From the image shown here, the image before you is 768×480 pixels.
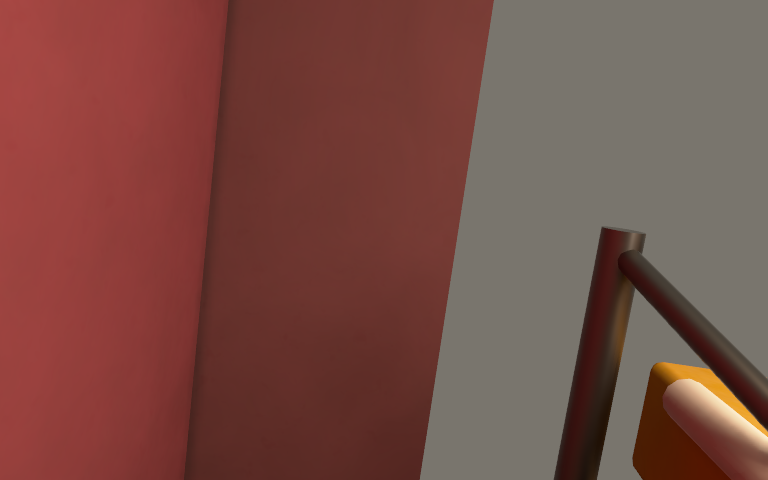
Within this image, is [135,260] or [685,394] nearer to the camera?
[685,394]

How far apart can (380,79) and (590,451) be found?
1128 millimetres

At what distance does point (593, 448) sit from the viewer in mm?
1415

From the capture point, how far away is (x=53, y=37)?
3.122 feet

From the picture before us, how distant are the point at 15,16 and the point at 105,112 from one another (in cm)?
28.9

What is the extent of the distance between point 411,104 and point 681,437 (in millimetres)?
1085

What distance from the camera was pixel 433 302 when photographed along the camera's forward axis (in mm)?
1794

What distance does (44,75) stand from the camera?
94.3 centimetres

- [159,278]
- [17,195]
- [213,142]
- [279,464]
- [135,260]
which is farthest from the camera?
[279,464]

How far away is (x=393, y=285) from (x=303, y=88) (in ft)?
2.092

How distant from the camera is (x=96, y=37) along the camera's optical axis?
1072mm

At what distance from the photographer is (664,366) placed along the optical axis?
4.825 feet

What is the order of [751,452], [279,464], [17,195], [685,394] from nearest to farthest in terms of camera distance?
[17,195], [751,452], [685,394], [279,464]

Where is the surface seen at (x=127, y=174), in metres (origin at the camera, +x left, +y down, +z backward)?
(0.543, -0.139, -1.259)

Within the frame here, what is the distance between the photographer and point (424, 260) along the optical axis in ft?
5.834

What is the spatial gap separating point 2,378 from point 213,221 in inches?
35.52

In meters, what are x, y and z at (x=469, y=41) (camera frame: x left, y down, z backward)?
(-0.242, -0.562, -1.685)

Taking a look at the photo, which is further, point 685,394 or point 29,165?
point 685,394

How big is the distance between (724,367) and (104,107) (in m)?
1.232

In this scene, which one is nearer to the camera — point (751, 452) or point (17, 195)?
point (17, 195)

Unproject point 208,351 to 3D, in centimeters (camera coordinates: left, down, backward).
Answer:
(54.8, 34.8, -185.8)

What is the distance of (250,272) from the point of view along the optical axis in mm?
1815

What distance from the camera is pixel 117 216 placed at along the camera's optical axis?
48.89 inches
